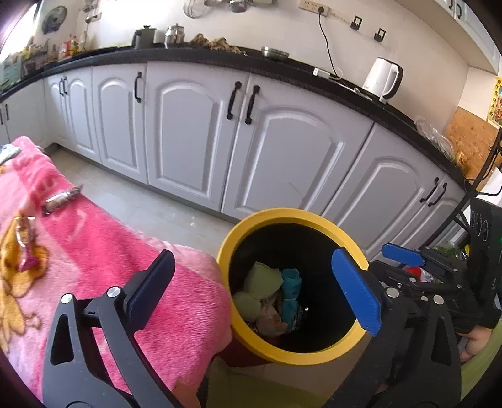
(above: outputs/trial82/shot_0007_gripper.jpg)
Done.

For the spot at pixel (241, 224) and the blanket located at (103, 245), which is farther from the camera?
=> the spot at pixel (241, 224)
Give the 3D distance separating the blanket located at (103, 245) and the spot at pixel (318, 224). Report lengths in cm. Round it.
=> 35 cm
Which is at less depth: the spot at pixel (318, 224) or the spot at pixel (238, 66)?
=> the spot at pixel (318, 224)
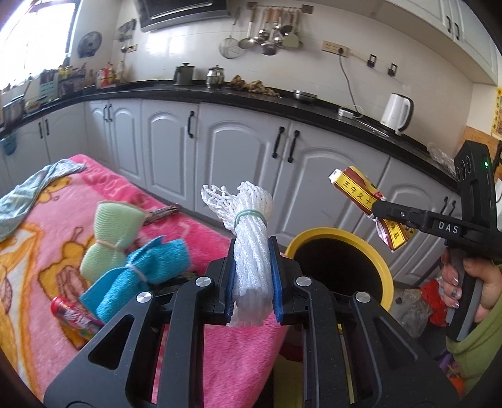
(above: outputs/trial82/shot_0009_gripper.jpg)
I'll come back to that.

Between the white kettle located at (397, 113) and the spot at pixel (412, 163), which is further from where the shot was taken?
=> the white kettle located at (397, 113)
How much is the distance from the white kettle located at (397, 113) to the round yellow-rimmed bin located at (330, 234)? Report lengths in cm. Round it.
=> 83 cm
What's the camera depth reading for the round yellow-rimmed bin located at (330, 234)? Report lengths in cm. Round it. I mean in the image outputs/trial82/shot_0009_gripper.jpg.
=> 45 cm
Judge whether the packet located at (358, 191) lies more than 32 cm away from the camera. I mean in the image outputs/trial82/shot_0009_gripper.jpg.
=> no
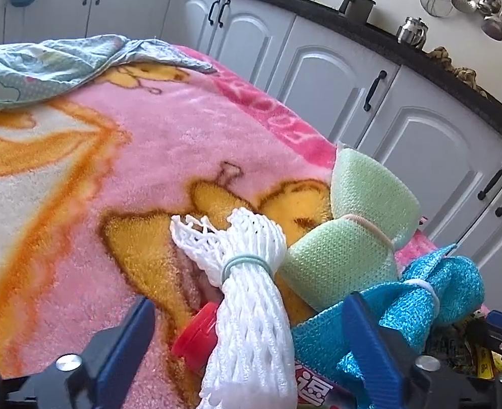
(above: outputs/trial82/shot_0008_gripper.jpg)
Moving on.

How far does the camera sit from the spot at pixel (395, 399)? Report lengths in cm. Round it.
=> 6 cm
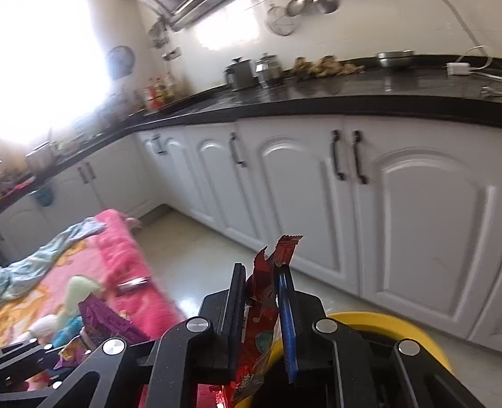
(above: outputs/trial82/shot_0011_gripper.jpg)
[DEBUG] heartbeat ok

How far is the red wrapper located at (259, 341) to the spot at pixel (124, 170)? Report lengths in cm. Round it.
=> 191 cm
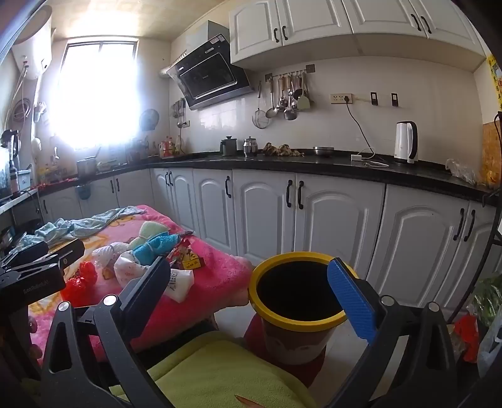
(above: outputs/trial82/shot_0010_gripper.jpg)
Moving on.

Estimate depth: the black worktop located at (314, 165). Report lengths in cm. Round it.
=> 74 cm
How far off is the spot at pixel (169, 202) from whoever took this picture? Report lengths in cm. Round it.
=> 171 cm
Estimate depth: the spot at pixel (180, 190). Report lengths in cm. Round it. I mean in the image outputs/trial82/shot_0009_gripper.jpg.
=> 102 cm
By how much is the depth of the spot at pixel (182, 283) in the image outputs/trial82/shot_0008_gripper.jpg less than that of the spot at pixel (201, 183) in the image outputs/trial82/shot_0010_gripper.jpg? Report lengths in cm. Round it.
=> 111 cm
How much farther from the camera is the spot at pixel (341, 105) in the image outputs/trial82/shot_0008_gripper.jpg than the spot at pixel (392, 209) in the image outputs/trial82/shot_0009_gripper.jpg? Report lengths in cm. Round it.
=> 70 cm
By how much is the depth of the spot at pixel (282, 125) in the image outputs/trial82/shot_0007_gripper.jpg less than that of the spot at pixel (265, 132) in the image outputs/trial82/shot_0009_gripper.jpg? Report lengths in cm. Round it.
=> 15 cm
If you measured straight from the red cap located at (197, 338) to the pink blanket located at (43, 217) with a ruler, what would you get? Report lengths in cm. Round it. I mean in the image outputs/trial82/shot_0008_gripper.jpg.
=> 13 cm
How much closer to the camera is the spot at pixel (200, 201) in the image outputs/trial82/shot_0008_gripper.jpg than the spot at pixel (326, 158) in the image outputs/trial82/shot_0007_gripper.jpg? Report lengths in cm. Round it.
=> 34 cm
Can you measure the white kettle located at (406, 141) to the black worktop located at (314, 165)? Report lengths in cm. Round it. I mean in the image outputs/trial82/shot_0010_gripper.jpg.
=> 58 cm
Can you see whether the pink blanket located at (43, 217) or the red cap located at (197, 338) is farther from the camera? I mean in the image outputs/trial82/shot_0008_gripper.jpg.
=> the pink blanket
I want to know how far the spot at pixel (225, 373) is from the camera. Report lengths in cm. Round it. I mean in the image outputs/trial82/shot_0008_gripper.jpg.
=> 8 cm
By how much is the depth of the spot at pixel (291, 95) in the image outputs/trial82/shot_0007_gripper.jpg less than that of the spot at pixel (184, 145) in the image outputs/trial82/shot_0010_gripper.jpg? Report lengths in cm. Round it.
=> 180 cm
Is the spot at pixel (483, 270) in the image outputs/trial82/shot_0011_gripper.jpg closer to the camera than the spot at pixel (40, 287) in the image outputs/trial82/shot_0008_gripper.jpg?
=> no
